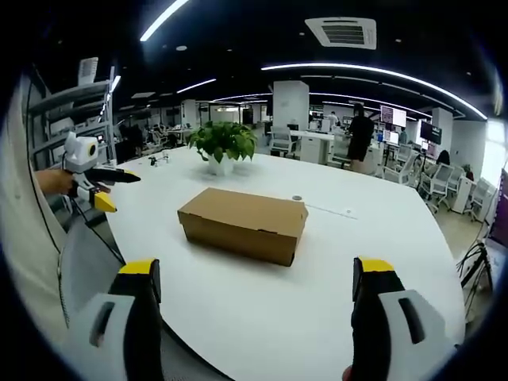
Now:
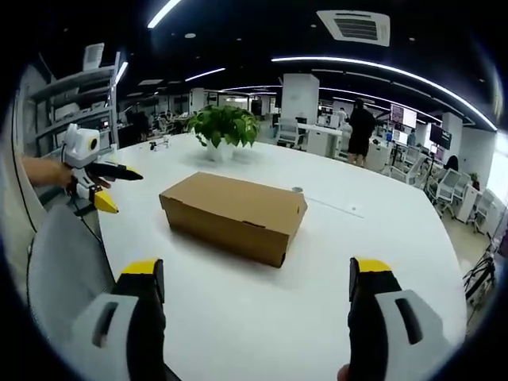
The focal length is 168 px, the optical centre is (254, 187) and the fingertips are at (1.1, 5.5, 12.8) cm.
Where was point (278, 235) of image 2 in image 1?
[288, 238]
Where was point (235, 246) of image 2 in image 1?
[249, 251]
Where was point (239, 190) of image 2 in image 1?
[249, 203]
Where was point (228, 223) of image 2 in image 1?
[242, 232]
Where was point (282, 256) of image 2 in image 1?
[291, 256]
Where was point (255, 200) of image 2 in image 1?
[264, 211]
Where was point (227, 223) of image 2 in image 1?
[241, 232]
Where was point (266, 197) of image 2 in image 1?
[273, 208]
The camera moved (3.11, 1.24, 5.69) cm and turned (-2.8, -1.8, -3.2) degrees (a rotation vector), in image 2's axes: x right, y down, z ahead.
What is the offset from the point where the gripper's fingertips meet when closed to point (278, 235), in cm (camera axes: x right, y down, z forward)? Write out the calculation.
In image 1: (288, 238)
Lens distortion: too large to triangulate
Estimated depth: about 25.5 cm
Right of the camera: about 3.8 cm
Down from the camera: about 7.6 cm
From the fingertips = (right, down, depth) - fingertips = (3.8, 7.6, 25.5) - (1.1, 5.5, 12.8) = (2.7, 2.1, 12.7) cm
Is that point where the fingertips would close? no
